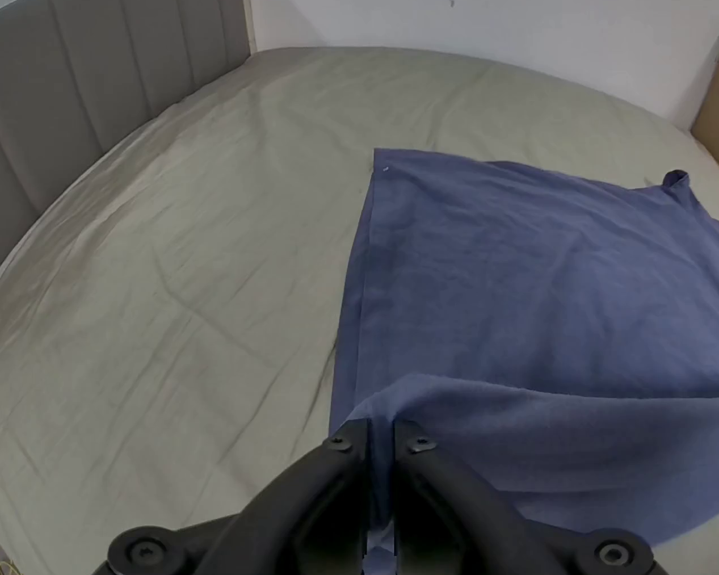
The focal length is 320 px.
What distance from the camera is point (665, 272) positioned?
9.35 inches

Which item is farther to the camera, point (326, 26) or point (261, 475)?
point (326, 26)

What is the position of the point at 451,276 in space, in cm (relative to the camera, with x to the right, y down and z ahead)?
(7.1, -0.9, 24.0)

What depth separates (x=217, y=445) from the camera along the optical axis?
0.552ft

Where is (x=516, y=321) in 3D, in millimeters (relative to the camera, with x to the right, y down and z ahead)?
(113, 25, 214)

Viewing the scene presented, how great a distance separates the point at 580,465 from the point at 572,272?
16.7 cm

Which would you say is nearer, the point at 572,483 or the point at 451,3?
the point at 572,483

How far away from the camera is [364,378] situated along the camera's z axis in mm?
194

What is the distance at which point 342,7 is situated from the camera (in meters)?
0.703

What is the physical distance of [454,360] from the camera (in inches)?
7.83

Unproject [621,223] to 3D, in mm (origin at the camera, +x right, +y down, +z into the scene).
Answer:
(296, -73, 281)

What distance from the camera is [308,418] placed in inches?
7.06

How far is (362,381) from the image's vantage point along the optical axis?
0.631 feet

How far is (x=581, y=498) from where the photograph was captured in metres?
0.130

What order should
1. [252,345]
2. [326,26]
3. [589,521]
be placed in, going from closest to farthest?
[589,521], [252,345], [326,26]

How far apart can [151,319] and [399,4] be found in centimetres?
96.9

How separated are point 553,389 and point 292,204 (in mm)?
269

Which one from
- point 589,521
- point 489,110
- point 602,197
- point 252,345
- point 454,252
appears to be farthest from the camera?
point 489,110

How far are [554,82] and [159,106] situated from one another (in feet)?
3.160

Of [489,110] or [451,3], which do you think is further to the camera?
[451,3]

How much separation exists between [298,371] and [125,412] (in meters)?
0.132

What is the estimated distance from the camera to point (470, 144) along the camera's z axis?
371 mm

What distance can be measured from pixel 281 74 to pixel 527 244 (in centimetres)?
62.0
